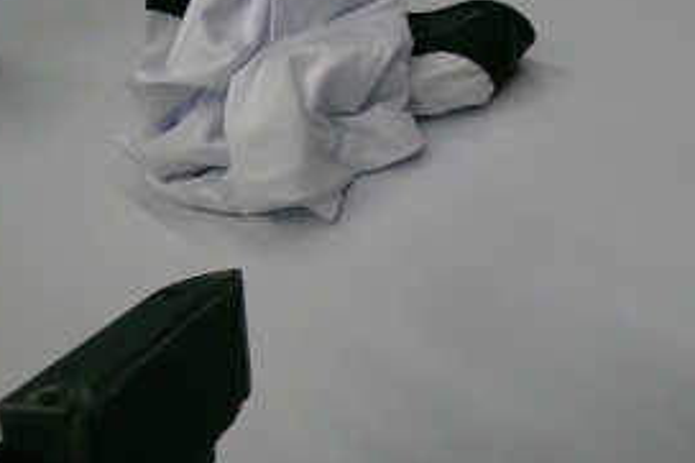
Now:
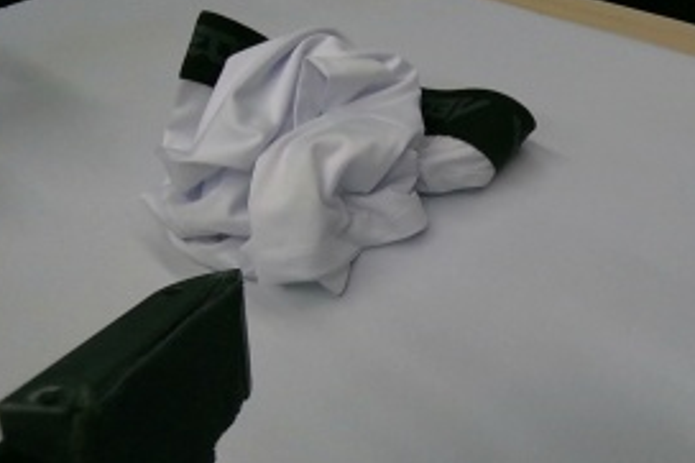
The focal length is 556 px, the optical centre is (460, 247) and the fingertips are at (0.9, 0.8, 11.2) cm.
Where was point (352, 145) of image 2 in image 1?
[333, 54]
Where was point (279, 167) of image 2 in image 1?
[255, 82]
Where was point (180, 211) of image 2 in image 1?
[153, 144]
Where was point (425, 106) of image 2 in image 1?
[414, 24]
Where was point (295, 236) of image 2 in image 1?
[277, 155]
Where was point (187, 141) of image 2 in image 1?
[161, 78]
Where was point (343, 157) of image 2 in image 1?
[324, 67]
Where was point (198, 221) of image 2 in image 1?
[172, 151]
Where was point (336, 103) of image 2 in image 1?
[315, 21]
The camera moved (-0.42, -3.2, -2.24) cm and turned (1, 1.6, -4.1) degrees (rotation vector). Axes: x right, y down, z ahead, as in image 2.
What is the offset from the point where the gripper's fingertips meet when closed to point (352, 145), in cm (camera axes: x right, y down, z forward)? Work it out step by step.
Match in image 1: (333, 54)
Lens distortion: small
With the camera's turn undone = (333, 54) rotated by (-1, -1.6, 4.1) degrees = (331, 54)
Shift in y = 54 - 145 = -91 px
Pixels from centre = 54 - 247 = -193 px
Depth = (focal length · move down - pixels from centre · move ahead) / shift = (556 · (-3.2) - (-193) · (-2.24)) / (-91) = (-1779.2 - 432.32) / (-91) = -2211.52 / (-91) = 24.3 cm
Right of the camera = (x - centre x) · depth / focal length = (352 - 460) · 24.3 / 556 = -4.7 cm
Down from the camera = (y - centre y) · depth / focal length = (145 - 247) · 24.3 / 556 = -4.5 cm
From the fingertips = (right, down, depth) - fingertips = (-4.7, -4.5, 24.3) - (0.9, 0.8, 11.2) = (-5.6, -5.3, 13.1) cm
Would closing now pinch that exact spot? no
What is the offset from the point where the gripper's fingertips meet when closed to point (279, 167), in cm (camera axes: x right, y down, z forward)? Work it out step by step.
Match in image 1: (255, 82)
Lens distortion: small
With the camera's turn undone = (255, 82) rotated by (-1, -1.6, 4.1) degrees = (250, 76)
Shift in y = 76 - 167 = -91 px
Pixels from centre = 76 - 247 = -171 px
Depth = (focal length · move down - pixels from centre · move ahead) / shift = (556 · (-3.2) - (-171) · (-2.24)) / (-91) = (-1779.2 - 383.04) / (-91) = -2162.24 / (-91) = 23.8 cm
Right of the camera = (x - centre x) · depth / focal length = (279 - 460) · 23.8 / 556 = -7.7 cm
Down from the camera = (y - centre y) · depth / focal length = (167 - 247) · 23.8 / 556 = -3.4 cm
From the fingertips = (right, down, depth) - fingertips = (-7.7, -3.4, 23.8) - (0.9, 0.8, 11.2) = (-8.6, -4.2, 12.6) cm
Would closing now pinch that exact spot? no
